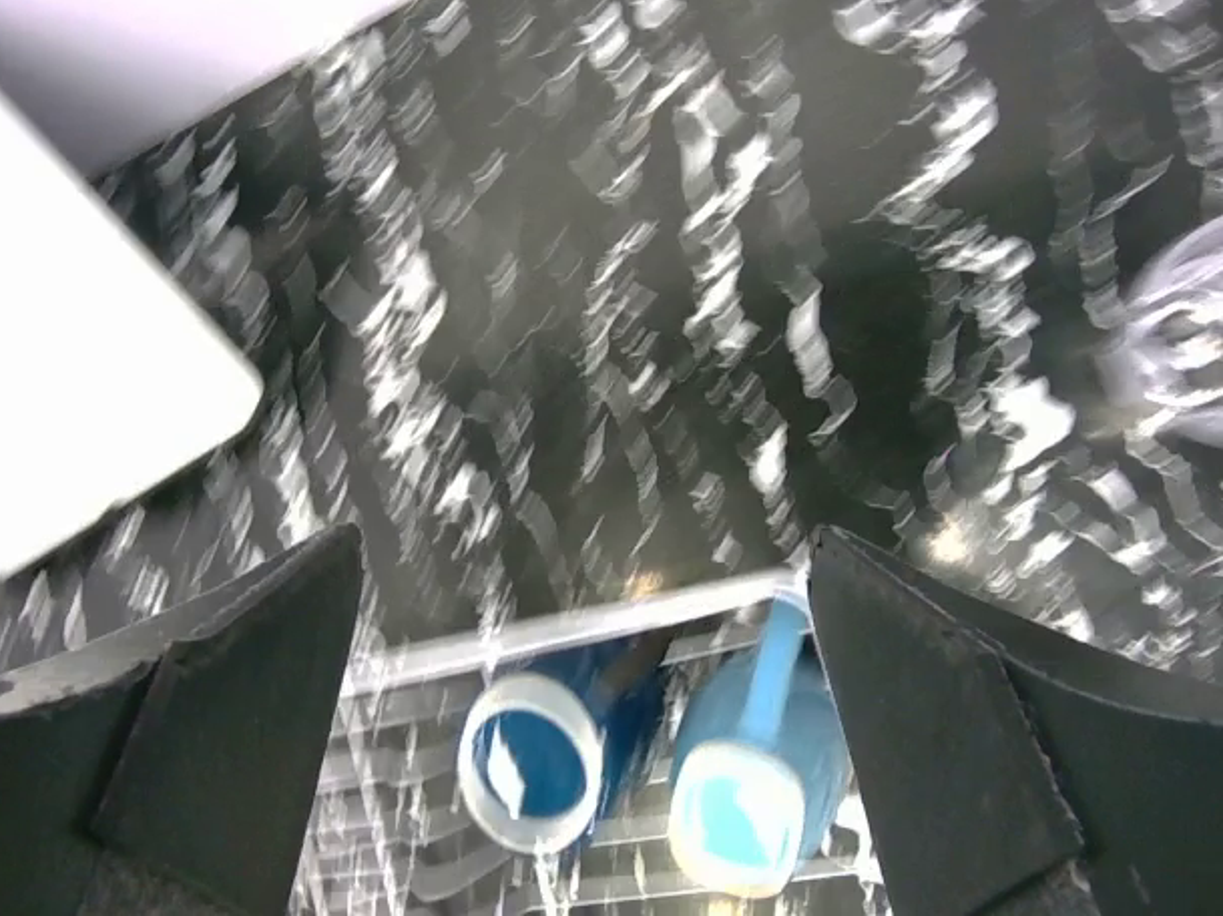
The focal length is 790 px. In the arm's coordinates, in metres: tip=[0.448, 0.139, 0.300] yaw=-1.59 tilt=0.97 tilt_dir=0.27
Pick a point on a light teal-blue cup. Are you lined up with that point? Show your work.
Light teal-blue cup: pixel (762, 770)
Going straight down, the gripper lands at: (797, 496)
Error right in the image ≈ 0.002 m
Error up in the image ≈ -0.102 m
Image right, in the arm's axes = (cos(yaw), sin(yaw)) = (cos(-1.59), sin(-1.59)) = (-0.019, -1.000)
Image up, in the arm's axes = (-sin(yaw), cos(yaw)) = (1.000, -0.019)
Move = error right × image right + error up × image up = 0.002 × (-0.019, -1.000) + (-0.102) × (1.000, -0.019) = (-0.102, 0.000) m
Target = tip + move = (0.448, 0.139) + (-0.102, 0.000) = (0.346, 0.139) m
Distance to move = √((-0.102)² + 0.000²) = 0.102 m
Lined up (within 0.02 m)? 0.102 ≥ 0.02, so no
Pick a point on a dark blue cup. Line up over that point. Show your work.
Dark blue cup: pixel (555, 740)
Going straight down, the gripper lands at: (797, 496)
Error right in the image ≈ -0.094 m
Error up in the image ≈ -0.107 m
Image right, in the arm's axes = (cos(yaw), sin(yaw)) = (cos(-1.59), sin(-1.59)) = (-0.019, -1.000)
Image up, in the arm's axes = (-sin(yaw), cos(yaw)) = (1.000, -0.019)
Move = error right × image right + error up × image up = -0.094 × (-0.019, -1.000) + (-0.107) × (1.000, -0.019) = (-0.105, 0.096) m
Target = tip + move = (0.448, 0.139) + (-0.105, 0.096) = (0.343, 0.235) m
Distance to move = √((-0.105)² + 0.096²) = 0.142 m
Lined up before moving (within 0.02 m)? 0.142 ≥ 0.02, so no
